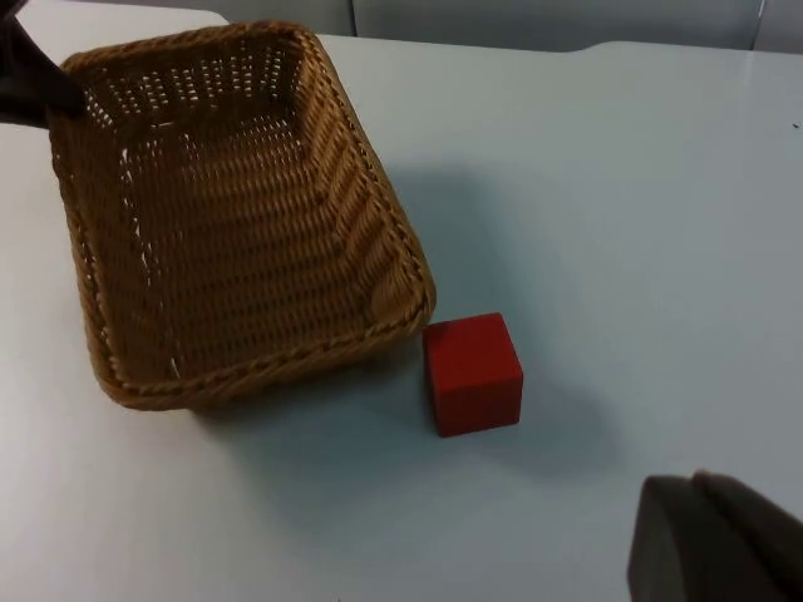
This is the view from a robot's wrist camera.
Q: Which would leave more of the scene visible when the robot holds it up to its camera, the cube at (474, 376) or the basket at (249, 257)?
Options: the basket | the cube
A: the cube
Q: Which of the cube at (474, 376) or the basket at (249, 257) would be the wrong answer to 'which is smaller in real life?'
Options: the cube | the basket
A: the basket
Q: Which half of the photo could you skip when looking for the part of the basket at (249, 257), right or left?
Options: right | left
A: right
